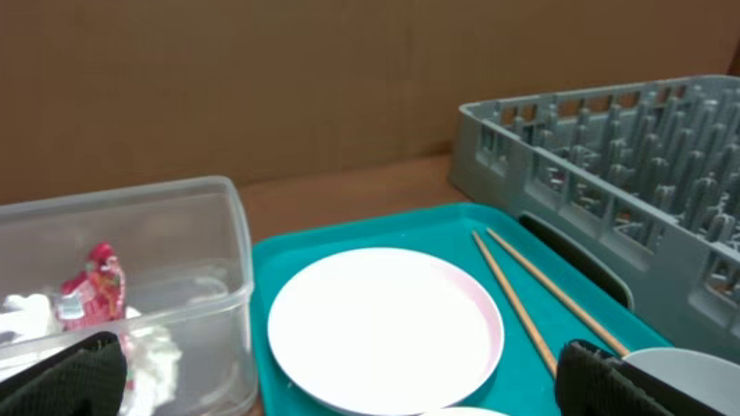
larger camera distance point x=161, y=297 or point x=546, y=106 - Point x=546, y=106.
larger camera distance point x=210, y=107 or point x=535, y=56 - Point x=535, y=56.
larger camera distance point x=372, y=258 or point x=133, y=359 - Point x=372, y=258.
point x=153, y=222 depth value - 40 cm.
